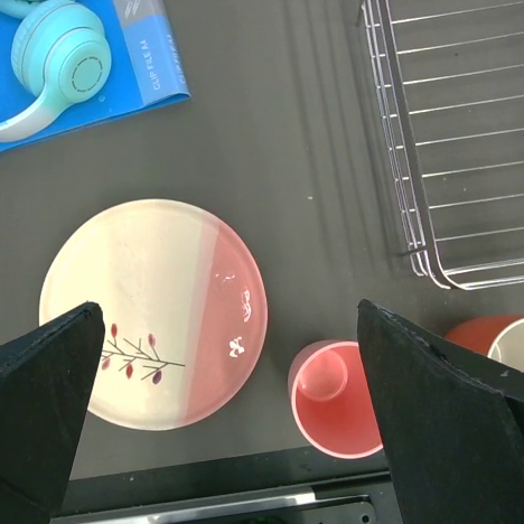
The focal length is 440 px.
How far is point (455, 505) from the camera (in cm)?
8.4
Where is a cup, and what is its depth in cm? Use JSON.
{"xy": [333, 409], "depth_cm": 36.8}
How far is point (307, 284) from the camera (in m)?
0.41
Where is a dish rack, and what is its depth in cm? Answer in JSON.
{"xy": [474, 64], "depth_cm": 42.2}
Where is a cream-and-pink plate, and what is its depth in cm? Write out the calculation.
Pixel: (172, 278)
Opposite edges: (103, 212), (214, 411)
Apparent size = sqrt((214 - 103)^2 + (411 - 212)^2) = 228 px
Physical size ≈ 20.8 cm
Distance from the camera = focal length * physical size / apparent size = 440 * 20.8 / 228 = 40.1 cm
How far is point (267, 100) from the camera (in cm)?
42.7
